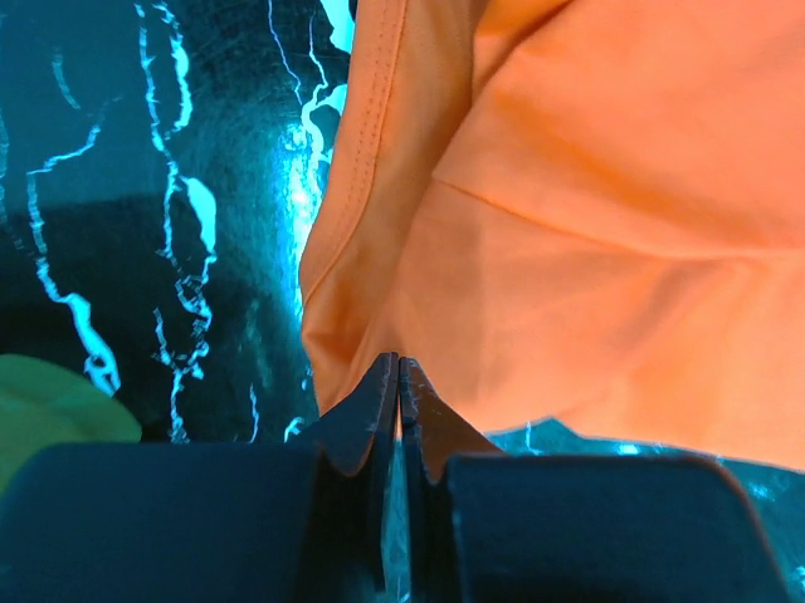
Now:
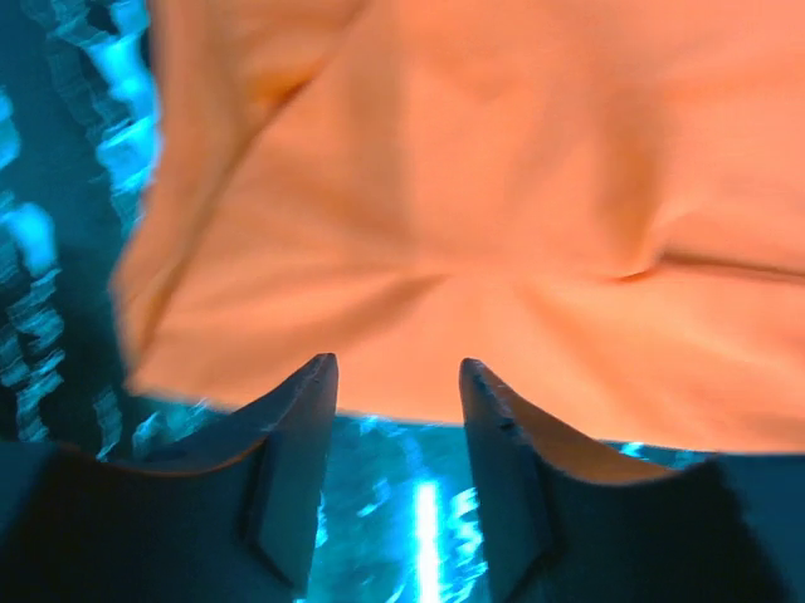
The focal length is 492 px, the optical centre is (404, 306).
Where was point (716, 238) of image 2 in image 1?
out of view
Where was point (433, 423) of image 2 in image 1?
hidden
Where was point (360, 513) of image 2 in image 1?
hidden
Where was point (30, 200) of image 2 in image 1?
[195, 177]
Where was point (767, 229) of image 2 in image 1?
out of view
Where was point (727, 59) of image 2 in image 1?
out of view
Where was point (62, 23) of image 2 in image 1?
out of view
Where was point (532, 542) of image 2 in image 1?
on the gripper
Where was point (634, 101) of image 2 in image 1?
out of view
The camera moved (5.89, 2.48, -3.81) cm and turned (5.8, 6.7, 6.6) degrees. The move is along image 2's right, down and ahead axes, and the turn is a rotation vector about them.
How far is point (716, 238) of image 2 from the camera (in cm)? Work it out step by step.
Match in image 1: out of view, so can't triangulate
Depth by eye ≈ 23.3 cm
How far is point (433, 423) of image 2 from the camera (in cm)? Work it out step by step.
Match in image 1: hidden, so can't triangulate
Depth by eye ≈ 25.8 cm
